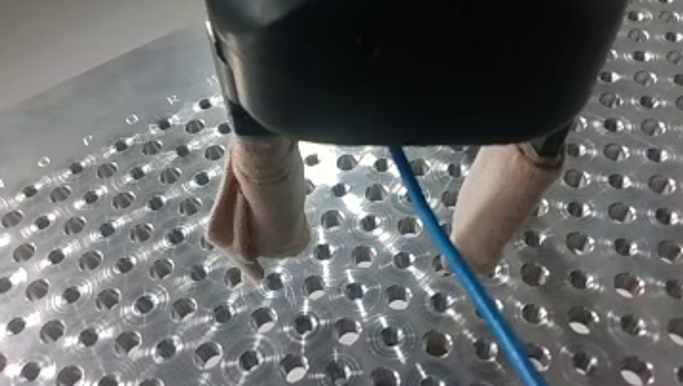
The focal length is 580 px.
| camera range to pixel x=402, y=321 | 18.4 cm. |
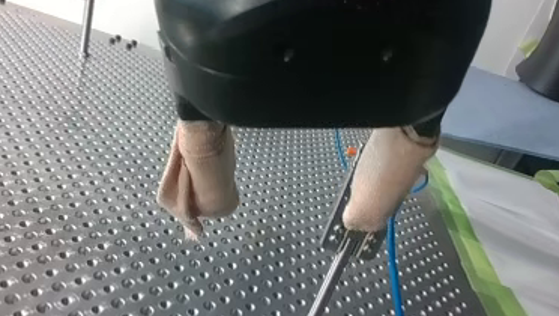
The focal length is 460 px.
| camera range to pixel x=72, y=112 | 52.5 cm. |
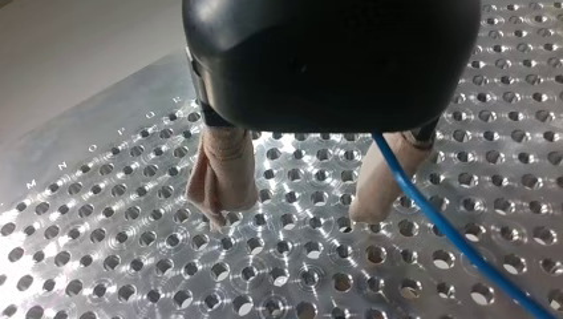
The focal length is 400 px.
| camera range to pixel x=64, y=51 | 32.5 cm. |
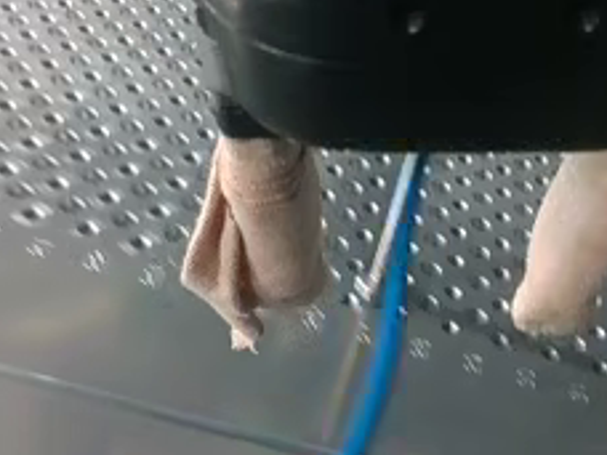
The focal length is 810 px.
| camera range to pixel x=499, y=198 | 37.3 cm. |
